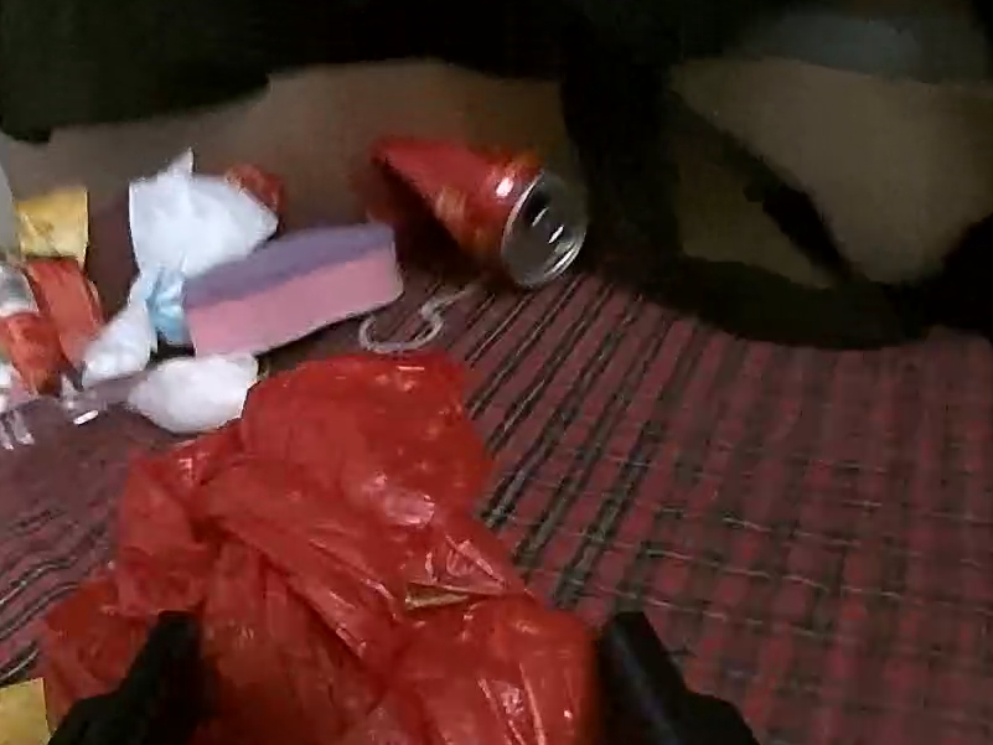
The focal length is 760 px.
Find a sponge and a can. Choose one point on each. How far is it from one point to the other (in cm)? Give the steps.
Sponge: pixel (301, 300), depth ≈ 31.3 cm
Can: pixel (506, 201), depth ≈ 29.2 cm
Difference across the image ≈ 9.1 cm
Depth difference = 31.3 − 29.2 = 2.1 cm
Total distance = √(difference across the image² + depth difference²) = √(9.1² + 2.1²) = 9.3 cm
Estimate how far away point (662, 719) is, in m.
0.081
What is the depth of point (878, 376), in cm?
23.1
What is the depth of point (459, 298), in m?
0.339
